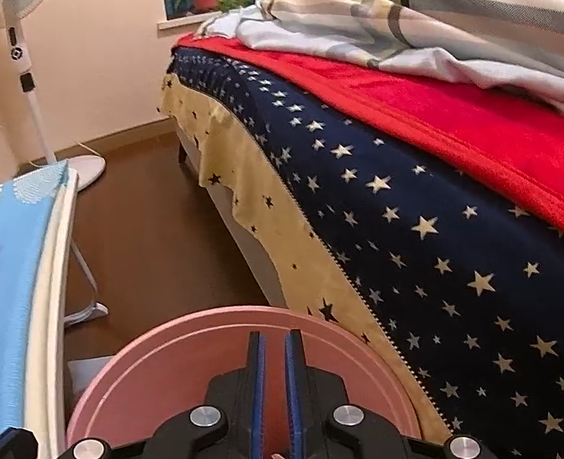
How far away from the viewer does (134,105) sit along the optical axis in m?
1.47

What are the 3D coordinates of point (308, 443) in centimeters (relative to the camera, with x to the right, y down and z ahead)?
(0.6, 4.8, 7.5)

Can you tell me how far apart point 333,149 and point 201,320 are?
7.07 inches

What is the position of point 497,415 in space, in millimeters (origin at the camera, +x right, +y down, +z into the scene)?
(111, 92, 152)

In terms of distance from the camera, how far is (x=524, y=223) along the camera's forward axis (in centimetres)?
13.8

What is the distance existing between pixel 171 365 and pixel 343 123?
0.798 ft

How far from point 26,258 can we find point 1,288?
0.04 metres

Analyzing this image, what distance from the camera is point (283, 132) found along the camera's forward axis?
0.28 metres

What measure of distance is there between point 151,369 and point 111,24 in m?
1.47

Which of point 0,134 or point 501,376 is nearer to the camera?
point 501,376

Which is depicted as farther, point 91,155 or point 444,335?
point 91,155

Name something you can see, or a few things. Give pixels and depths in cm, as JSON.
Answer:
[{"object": "round pink plastic bin", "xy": [124, 378], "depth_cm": 27.5}]

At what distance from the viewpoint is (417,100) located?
0.787 ft

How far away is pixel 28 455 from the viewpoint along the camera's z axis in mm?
129

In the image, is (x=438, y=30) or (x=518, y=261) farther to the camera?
(x=438, y=30)

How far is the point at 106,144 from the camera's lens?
148.5cm

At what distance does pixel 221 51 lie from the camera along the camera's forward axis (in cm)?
53.3

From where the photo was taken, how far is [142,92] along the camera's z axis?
146.3 centimetres
